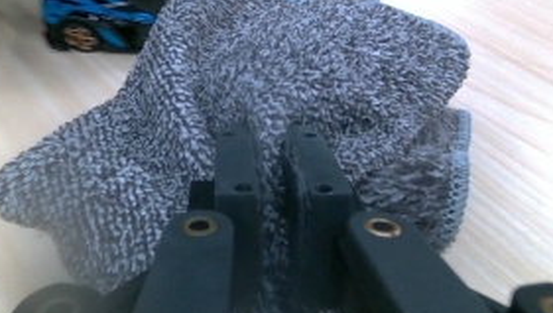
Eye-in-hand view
Input: Figure out the depth difference between pixel [16, 125] and the closer pixel [280, 241]
[A] 0.112 m [B] 0.190 m
Output: A
Input: Check: pixel [243, 154] nearer than 0.05 m to camera?
[A] No [B] Yes
Output: A
Input: Estimate how far from the lens pixel [187, 170] is.
[A] 0.060 m [B] 0.100 m
Output: B
Input: Estimate, in the real 3D scene, the distance from pixel [376, 231] to pixel [280, 241].
[A] 0.013 m [B] 0.003 m [C] 0.006 m [D] 0.026 m
Output: D
Input: I want the one farther from the camera, pixel [376, 231] or pixel [34, 158].
[A] pixel [376, 231] [B] pixel [34, 158]
Output: B
Input: What depth would a depth sensor at the camera report for pixel [319, 264]?
[A] 0.037 m [B] 0.080 m
Output: B
